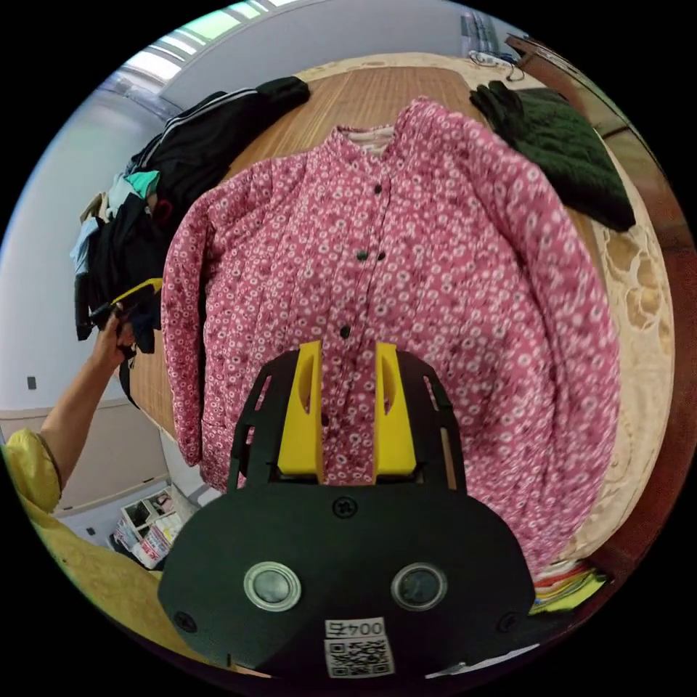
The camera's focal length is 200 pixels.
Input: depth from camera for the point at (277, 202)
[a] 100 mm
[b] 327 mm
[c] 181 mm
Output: b
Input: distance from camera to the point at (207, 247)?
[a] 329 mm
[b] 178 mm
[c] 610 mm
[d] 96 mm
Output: a
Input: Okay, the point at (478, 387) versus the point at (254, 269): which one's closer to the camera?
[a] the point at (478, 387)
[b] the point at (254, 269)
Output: a
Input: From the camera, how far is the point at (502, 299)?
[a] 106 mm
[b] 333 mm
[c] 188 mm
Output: c
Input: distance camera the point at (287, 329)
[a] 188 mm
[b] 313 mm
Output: b
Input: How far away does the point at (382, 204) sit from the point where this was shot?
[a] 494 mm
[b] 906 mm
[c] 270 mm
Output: c
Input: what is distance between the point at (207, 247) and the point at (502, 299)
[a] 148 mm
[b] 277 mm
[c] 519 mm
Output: c
